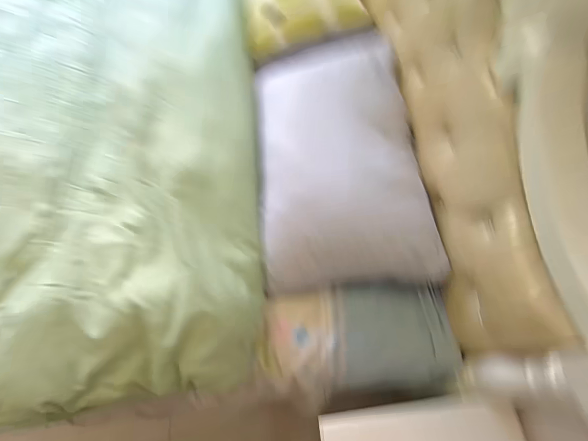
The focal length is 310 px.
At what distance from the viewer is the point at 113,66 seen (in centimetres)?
92.1

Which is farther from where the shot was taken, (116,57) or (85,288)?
(116,57)

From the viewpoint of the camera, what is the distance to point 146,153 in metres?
0.780

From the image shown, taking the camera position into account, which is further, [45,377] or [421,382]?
[421,382]

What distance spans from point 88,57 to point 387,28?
0.928 m

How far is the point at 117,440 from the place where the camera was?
995 mm

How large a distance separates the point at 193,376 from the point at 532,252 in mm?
626

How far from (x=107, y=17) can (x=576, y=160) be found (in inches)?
52.64

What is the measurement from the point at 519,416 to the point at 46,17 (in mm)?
1766

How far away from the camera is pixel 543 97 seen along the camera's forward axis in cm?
45.2

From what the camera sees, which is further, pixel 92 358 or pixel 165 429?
pixel 165 429

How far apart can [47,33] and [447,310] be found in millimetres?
1462

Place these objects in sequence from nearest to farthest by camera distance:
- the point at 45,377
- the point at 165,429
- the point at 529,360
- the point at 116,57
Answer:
the point at 529,360 < the point at 45,377 < the point at 116,57 < the point at 165,429

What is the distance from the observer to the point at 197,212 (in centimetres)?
69.0

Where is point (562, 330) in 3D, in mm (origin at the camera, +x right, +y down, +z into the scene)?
(382, 156, 444)

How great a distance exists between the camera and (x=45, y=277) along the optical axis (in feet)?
2.083

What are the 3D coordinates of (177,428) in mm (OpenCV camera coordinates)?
(-399, 708, 1066)

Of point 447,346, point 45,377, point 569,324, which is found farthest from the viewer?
point 447,346

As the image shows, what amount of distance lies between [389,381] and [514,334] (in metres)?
0.324

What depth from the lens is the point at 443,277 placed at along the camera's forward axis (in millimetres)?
672

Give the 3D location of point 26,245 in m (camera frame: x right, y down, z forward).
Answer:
(-0.623, 0.059, 0.726)

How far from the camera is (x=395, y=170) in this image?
2.189 ft

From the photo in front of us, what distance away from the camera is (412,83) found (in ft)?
2.543
